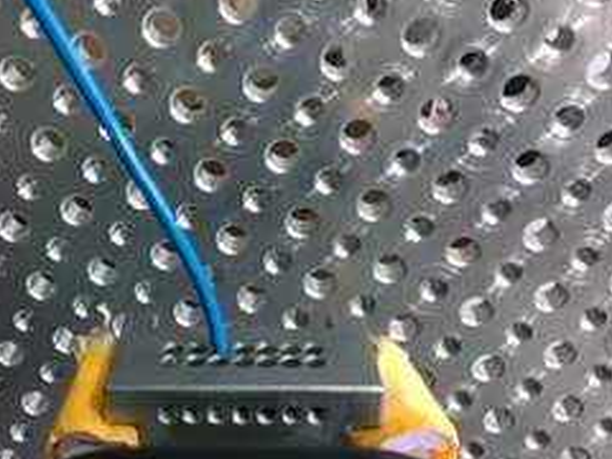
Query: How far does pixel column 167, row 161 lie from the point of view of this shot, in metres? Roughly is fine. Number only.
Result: 0.21
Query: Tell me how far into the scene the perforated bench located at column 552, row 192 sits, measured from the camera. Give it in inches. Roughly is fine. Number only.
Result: 8
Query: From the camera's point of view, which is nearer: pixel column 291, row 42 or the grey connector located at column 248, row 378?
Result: grey connector located at column 248, row 378
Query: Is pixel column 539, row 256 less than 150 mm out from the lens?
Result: no
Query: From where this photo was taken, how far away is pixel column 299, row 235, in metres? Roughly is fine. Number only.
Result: 0.22
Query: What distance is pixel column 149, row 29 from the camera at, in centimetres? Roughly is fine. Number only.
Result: 19
